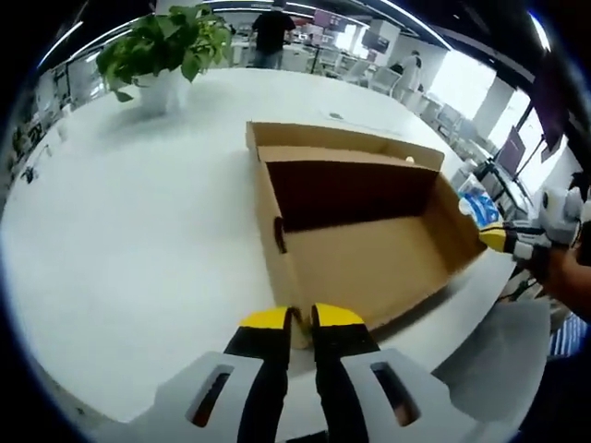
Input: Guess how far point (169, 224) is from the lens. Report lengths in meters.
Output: approx. 0.203 m
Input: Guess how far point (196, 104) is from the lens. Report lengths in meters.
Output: approx. 0.400 m
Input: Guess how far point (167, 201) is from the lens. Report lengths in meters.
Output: approx. 0.221 m
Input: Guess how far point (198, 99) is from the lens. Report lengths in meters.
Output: approx. 0.423 m
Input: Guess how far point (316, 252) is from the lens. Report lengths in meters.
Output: approx. 0.227 m
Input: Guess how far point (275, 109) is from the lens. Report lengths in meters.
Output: approx. 0.442 m
